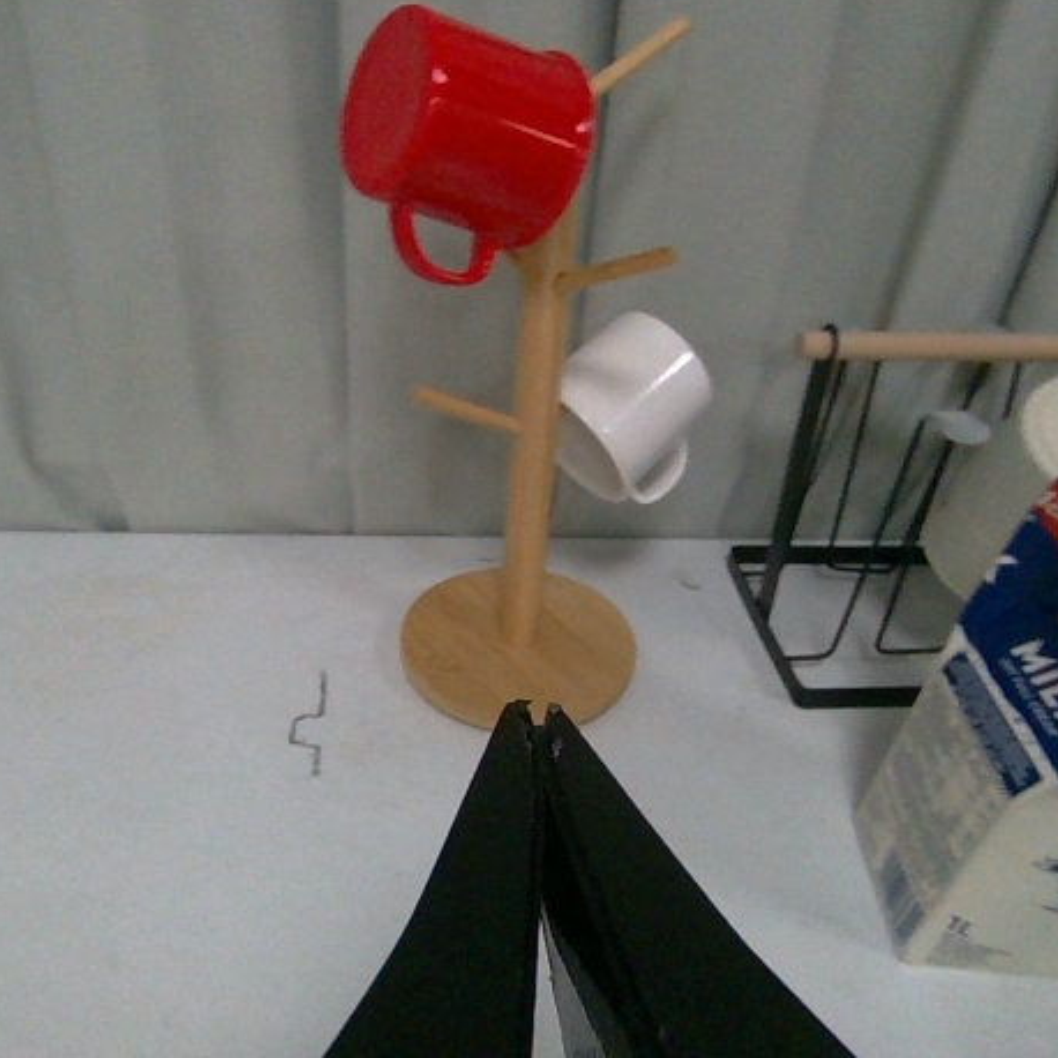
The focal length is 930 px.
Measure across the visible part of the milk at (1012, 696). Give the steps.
Physical span ≈ 16.4 cm
Endpoints: (1012, 537), (1012, 973)
Span in the image = 973 − 537 = 436 px
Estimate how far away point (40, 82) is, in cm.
40.6
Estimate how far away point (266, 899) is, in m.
0.374
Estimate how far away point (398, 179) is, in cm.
31.6
